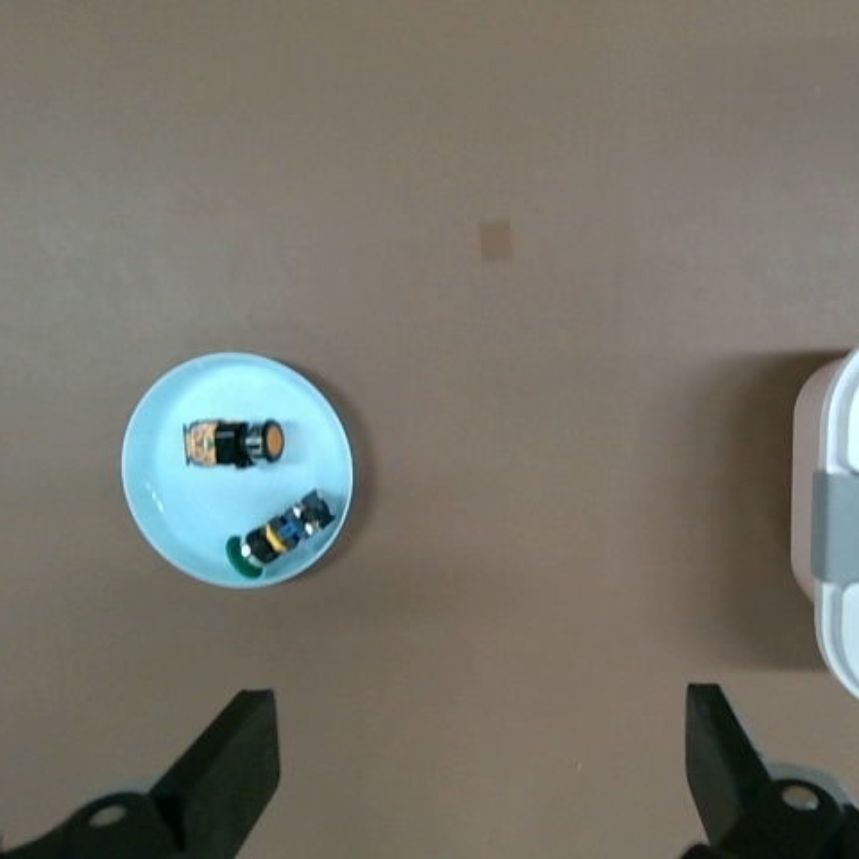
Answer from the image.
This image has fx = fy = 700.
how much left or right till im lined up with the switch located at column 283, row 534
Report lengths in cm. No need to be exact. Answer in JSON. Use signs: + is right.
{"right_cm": -18}

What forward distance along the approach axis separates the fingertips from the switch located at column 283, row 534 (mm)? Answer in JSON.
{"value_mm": 357}

